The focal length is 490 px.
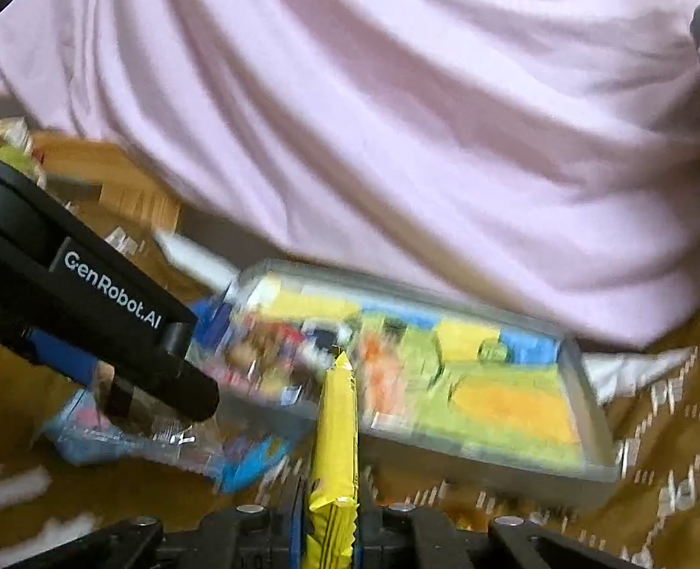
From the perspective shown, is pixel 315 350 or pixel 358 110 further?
pixel 358 110

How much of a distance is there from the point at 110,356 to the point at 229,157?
1.507ft

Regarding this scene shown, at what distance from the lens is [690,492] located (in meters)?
0.274

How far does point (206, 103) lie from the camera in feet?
1.758

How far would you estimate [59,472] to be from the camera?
0.752ft

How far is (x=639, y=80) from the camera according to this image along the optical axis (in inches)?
20.76

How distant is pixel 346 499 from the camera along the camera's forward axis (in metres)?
0.098

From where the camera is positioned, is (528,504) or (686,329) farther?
(686,329)

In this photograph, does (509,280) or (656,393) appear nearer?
(656,393)

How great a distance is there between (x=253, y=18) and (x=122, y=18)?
198 millimetres

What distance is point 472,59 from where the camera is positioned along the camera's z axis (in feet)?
1.687

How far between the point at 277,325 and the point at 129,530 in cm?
37.7

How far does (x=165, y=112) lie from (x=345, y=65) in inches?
8.43

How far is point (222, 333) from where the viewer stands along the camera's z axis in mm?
400

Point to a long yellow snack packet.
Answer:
[333, 441]

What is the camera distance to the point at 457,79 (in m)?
0.505

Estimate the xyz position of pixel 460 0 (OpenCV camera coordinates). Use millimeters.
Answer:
(136, -353, 525)

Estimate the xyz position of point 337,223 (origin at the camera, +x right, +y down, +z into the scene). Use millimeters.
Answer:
(-13, -65, 530)

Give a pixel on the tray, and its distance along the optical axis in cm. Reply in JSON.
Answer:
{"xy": [485, 468], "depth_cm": 29.4}
